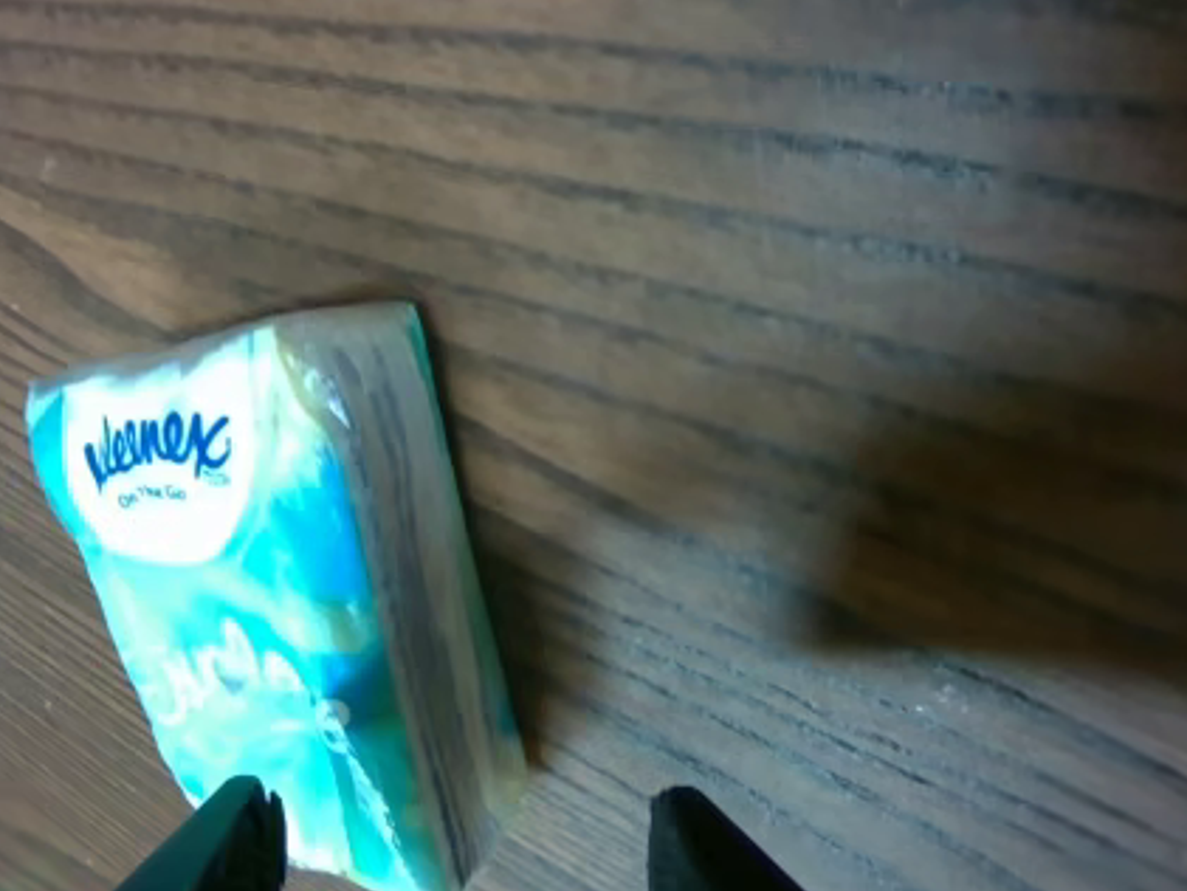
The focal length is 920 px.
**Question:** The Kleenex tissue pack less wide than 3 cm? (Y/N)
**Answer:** N

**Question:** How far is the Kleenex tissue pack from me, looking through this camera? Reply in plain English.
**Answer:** The Kleenex tissue pack lies at roughly 9.9 cm from the camera.

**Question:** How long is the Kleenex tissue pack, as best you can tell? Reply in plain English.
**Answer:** The overall length of the Kleenex tissue pack works out to 6.8 cm.

